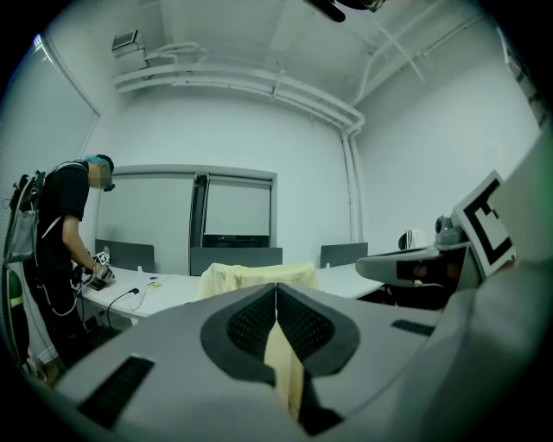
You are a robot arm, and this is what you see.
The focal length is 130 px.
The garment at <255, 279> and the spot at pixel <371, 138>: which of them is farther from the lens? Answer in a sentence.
Comparing how far the garment at <255, 279> and the spot at pixel <371, 138> are from the camera, the farther is the spot at pixel <371, 138>.
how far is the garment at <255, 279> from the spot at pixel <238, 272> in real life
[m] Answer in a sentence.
A straight line from the spot at pixel <238, 272> to the garment at <255, 279> would be 0.04 metres long.
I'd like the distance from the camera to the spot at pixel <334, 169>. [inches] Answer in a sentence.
The spot at pixel <334, 169> has a depth from the camera of 63 inches.
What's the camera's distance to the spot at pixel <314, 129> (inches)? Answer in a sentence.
The spot at pixel <314, 129> appears at a camera distance of 62 inches.
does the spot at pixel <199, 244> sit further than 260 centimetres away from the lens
no
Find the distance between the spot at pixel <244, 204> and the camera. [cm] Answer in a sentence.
The camera sees the spot at pixel <244, 204> at a depth of 137 centimetres.
